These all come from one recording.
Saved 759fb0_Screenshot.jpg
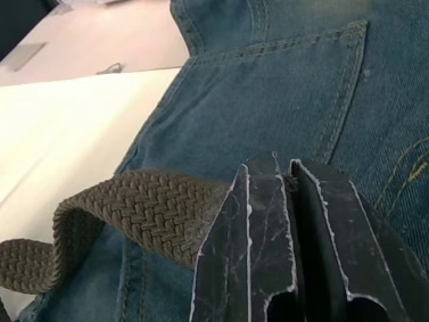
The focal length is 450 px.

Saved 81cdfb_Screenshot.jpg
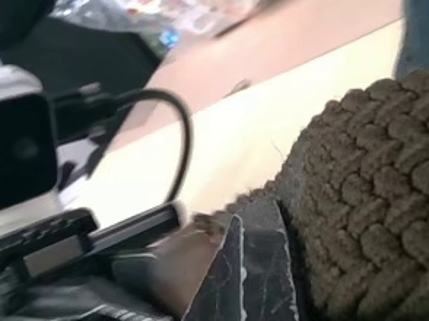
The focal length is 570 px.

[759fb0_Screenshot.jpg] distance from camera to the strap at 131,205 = 17.0cm
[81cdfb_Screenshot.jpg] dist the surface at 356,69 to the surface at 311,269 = 30.7cm
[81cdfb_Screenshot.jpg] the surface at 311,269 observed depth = 7.0cm
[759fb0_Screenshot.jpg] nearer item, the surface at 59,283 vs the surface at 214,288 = the surface at 214,288
